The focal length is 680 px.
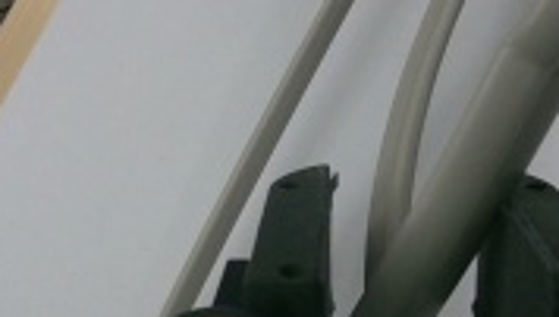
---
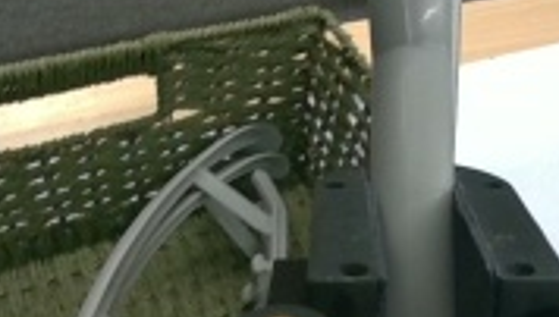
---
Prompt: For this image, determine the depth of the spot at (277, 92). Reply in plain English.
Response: About 38.9 cm.

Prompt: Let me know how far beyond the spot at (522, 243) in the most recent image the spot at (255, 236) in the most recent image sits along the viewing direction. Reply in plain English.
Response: Roughly 29.0 cm farther from the camera.

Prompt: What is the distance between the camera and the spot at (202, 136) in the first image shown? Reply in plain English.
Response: The spot at (202, 136) in the first image shown sits about 26.7 cm away.

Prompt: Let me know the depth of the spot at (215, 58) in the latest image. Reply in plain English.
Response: Estimated at 35.3 cm.

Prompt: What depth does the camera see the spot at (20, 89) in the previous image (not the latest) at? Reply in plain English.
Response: 36.5 cm or so.

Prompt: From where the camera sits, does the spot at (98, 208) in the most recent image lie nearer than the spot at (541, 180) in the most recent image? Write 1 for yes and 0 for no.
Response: 1

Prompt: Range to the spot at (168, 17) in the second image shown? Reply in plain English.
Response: About 163.7 cm from the camera.

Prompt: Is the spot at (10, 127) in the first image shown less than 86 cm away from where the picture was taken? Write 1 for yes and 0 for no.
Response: 1

